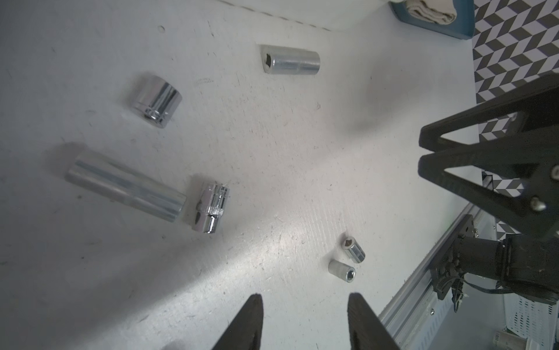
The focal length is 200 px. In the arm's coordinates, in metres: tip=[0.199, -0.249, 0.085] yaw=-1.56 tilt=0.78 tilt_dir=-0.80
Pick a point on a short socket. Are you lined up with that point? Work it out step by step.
Short socket: at (350, 246)
Going straight down, the gripper lands at: (242, 258)
Offset right in the picture ≈ 0.108 m
Offset up in the picture ≈ -0.005 m (as if seen from straight overhead; perspective puts the point's pixel above the landing spot)
Picture right, in the arm's axes = (cos(yaw), sin(yaw)) = (cos(-1.56), sin(-1.56)) = (0.011, -1.000)
Picture up, in the arm's axes = (-sin(yaw), cos(yaw)) = (1.000, 0.011)
Move = offset right × picture right + offset up × picture up = 0.108 × (0.011, -1.000) + (-0.005) × (1.000, 0.011) = (-0.004, -0.108) m
Target = tip + move = (0.199, -0.249) + (-0.004, -0.108) = (0.195, -0.357) m
Distance to move = √((-0.004)² + (-0.108)²) = 0.108 m
Lined up (within 0.02 m)? 0.108 ≥ 0.02, so no
